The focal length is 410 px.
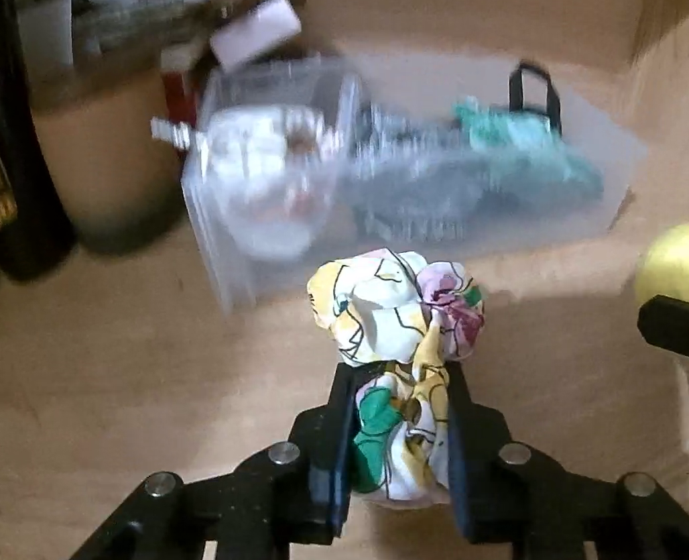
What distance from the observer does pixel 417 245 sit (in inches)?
8.15

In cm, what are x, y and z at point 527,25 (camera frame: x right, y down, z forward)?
(19.3, -28.3, 35.9)

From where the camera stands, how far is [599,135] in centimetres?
22.2

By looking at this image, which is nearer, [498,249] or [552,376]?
[552,376]

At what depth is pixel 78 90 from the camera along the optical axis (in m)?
0.16

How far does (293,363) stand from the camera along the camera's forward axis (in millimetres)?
182

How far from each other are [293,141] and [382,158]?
0.148 ft

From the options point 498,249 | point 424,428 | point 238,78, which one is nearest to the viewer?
point 424,428

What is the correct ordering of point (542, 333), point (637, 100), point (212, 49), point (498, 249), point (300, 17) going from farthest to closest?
point (637, 100), point (300, 17), point (212, 49), point (498, 249), point (542, 333)

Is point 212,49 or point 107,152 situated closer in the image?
point 107,152

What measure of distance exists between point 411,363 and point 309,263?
0.337 feet

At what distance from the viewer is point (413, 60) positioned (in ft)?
0.90

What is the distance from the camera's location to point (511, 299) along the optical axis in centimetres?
20.4

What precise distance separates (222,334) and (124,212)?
99 mm

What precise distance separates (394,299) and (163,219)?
0.620 ft

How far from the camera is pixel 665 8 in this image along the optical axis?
0.29 meters

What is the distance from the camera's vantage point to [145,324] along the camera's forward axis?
0.652 ft

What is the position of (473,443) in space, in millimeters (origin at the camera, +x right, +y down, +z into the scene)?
(27, 35, 80)

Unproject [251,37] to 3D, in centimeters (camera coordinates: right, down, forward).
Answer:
(-7.9, -18.9, 27.9)

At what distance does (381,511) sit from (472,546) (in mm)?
36

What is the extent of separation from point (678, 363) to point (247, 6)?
379 millimetres

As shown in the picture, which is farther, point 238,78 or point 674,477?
point 238,78

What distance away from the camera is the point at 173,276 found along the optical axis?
0.22 m
